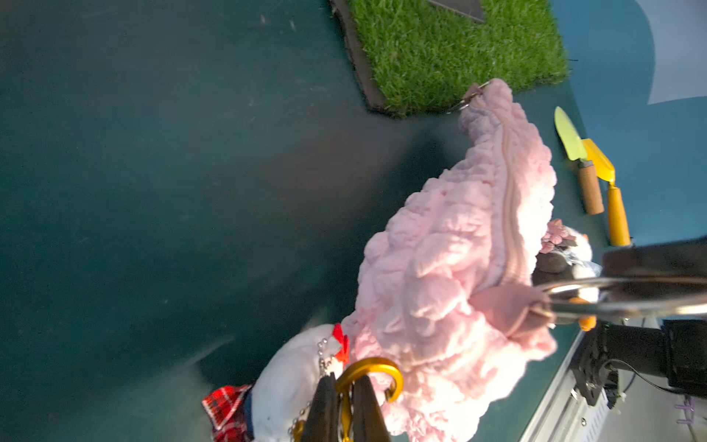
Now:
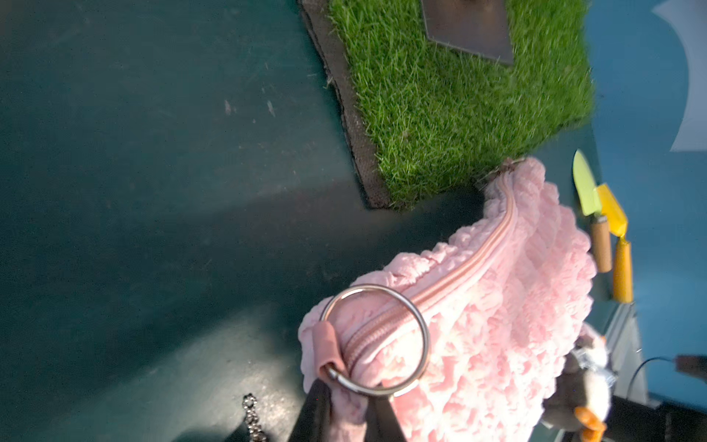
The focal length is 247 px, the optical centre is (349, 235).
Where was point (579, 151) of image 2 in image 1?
[560, 108]
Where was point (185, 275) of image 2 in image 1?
[238, 124]
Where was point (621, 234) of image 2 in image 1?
[610, 180]
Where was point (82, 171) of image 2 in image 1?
[175, 43]
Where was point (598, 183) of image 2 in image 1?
[582, 137]
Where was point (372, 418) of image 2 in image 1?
on the gripper
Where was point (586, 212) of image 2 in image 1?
[571, 157]
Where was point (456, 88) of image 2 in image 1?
[435, 31]
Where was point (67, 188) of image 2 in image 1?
[166, 51]
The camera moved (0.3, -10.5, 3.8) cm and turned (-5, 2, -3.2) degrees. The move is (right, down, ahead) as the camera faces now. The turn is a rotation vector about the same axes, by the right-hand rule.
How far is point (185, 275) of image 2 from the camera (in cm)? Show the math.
Same point in image 1: (238, 124)
Lens distortion: small
Corrected for the turn = (238, 124) rotated by (5, -2, 3.2) degrees = (229, 88)
Disparity in y = 88 - 275 = -187 px
Pixels from centre = 88 - 235 = -147 px
Depth = (focal length * move down - pixels from centre * move ahead) / disparity = (247 * (-10.5) - (-147) * 3.8) / (-187) = (-2593.5 - (-558.6)) / (-187) = -2034.9 / (-187) = 10.9 cm
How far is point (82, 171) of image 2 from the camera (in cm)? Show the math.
Same point in image 1: (175, 43)
Lens distortion: small, but non-square pixels can throw off triangulation
Depth ≈ 10.1 cm
